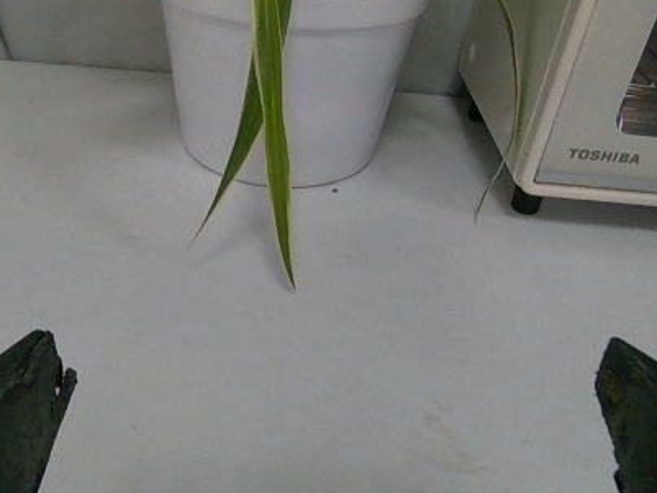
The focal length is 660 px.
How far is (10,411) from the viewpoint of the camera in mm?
79

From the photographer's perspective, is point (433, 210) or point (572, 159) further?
point (433, 210)

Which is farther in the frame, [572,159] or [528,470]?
[572,159]

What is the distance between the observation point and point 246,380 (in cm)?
27.9

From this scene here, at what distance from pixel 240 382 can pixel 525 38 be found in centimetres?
26.1

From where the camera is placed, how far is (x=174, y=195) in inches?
15.68

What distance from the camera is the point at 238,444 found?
25.1 centimetres

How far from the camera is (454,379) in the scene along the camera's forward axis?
11.69 inches

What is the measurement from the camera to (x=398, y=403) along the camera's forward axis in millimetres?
280

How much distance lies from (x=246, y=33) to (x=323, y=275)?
0.135 meters

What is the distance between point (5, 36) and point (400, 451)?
1.607 feet

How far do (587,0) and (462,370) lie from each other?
0.185 metres

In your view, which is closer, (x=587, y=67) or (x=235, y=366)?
(x=235, y=366)

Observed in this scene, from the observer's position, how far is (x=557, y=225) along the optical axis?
1.385 feet

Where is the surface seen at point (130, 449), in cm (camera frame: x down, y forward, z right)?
(7.7, 24.2, -7.5)

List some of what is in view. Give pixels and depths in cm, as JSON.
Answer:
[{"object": "oven", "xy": [590, 64], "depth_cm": 34.3}]

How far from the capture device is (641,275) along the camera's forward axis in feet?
1.268

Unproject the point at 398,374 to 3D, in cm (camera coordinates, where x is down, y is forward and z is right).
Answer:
(5.6, 29.5, 3.1)
